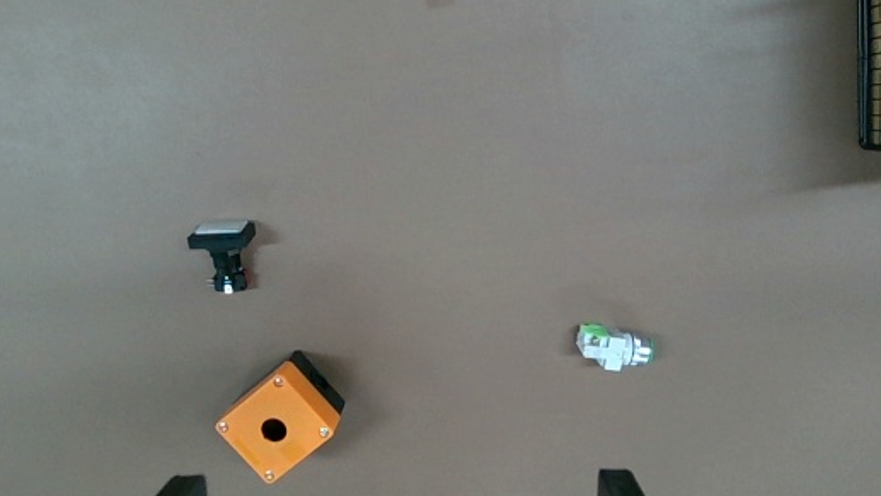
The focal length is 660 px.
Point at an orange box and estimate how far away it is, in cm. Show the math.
Pixel: (276, 416)
Endpoints: (241, 456), (326, 383)
Apparent size = √((326 - 241)² + (456 - 383)²) = 112 px
Actual size ≈ 9.4 cm
Distance from the camera = focal length × actual size / apparent size = 660 × 9.4 / 112 = 55.4 cm
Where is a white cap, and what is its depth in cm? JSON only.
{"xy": [220, 253], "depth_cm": 57.2}
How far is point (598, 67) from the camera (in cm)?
56.5
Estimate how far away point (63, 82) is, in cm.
57.5
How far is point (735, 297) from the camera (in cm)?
60.0
